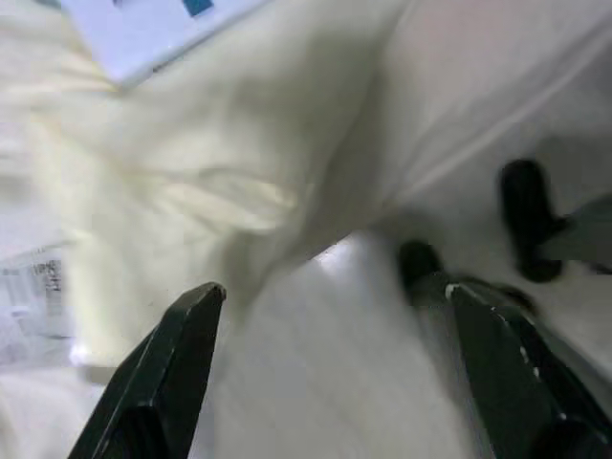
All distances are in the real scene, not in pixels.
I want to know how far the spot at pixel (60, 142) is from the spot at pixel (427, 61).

Roughly 206 millimeters.

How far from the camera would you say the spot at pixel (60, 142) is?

I'd say 165 millimeters.

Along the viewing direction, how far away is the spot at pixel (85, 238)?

168 millimeters.

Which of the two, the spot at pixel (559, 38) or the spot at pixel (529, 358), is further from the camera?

The more distant is the spot at pixel (559, 38).

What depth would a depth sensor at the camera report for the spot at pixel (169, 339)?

About 77 millimeters.

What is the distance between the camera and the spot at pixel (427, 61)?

241 millimeters.

